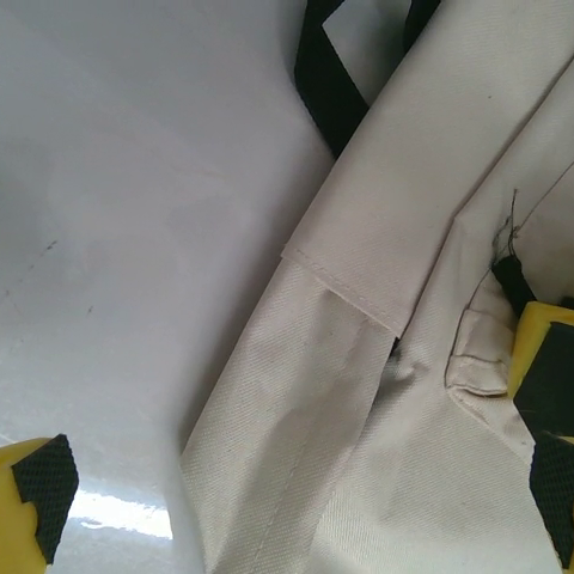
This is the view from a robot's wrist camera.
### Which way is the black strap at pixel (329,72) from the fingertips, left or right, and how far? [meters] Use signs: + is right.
+0.010

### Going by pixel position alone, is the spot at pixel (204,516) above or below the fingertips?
below

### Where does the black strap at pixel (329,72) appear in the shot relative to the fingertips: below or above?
above

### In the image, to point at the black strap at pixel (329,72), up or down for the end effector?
up

